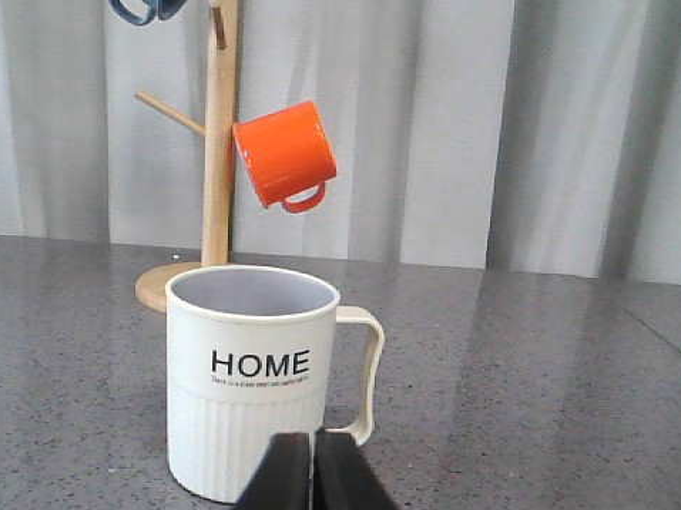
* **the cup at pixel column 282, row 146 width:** 7cm
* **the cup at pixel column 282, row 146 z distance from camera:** 55cm
